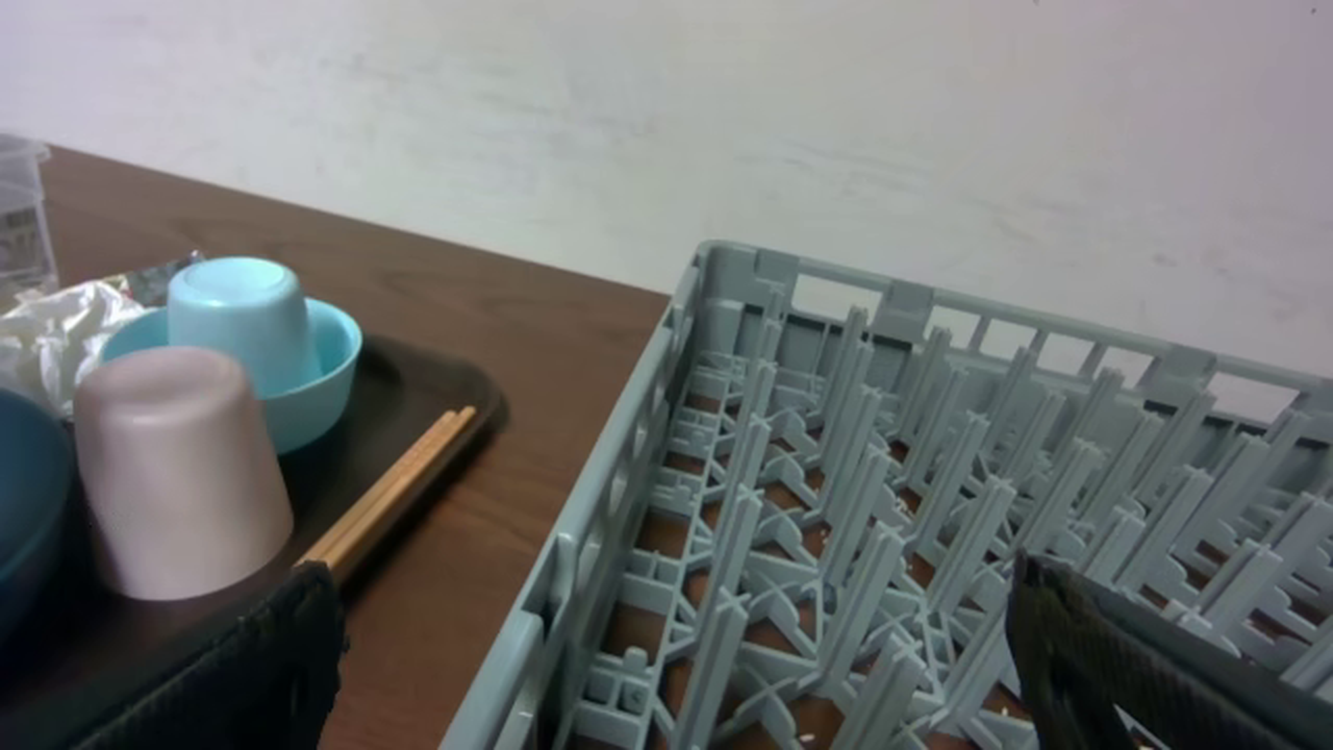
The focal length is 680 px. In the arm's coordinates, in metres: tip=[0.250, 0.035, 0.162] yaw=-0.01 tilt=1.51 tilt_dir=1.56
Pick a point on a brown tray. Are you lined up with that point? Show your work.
Brown tray: at (90, 632)
Going straight down, the gripper lands: below the picture
Error right in the picture ≈ -0.196 m
Error up in the picture ≈ 0.108 m
Picture right, in the arm's axes = (cos(yaw), sin(yaw)) = (cos(-0.01), sin(-0.01)) = (1.000, -0.010)
Picture up, in the arm's axes = (-sin(yaw), cos(yaw)) = (0.010, 1.000)
Move = error right × picture right + error up × picture up = -0.196 × (1.000, -0.010) + 0.108 × (0.010, 1.000) = (-0.195, 0.110) m
Target = tip + move = (0.250, 0.035) + (-0.195, 0.110) = (0.055, 0.145) m
Length of the move = √((-0.195)² + 0.110²) = 0.224 m
Lined up (within 0.02 m)? 0.224 ≥ 0.02, so no
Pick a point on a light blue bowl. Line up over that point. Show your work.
Light blue bowl: at (303, 409)
Going straight down, the gripper lands: below the picture
Error right in the picture ≈ -0.166 m
Error up in the picture ≈ 0.219 m
Picture right, in the arm's axes = (cos(yaw), sin(yaw)) = (cos(-0.01), sin(-0.01)) = (1.000, -0.010)
Picture up, in the arm's axes = (-sin(yaw), cos(yaw)) = (0.010, 1.000)
Move = error right × picture right + error up × picture up = -0.166 × (1.000, -0.010) + 0.219 × (0.010, 1.000) = (-0.164, 0.221) m
Target = tip + move = (0.250, 0.035) + (-0.164, 0.221) = (0.086, 0.256) m
Length of the move = √((-0.164)² + 0.221²) = 0.275 m
Already lined up (within 0.02 m)? 0.275 ≥ 0.02, so no
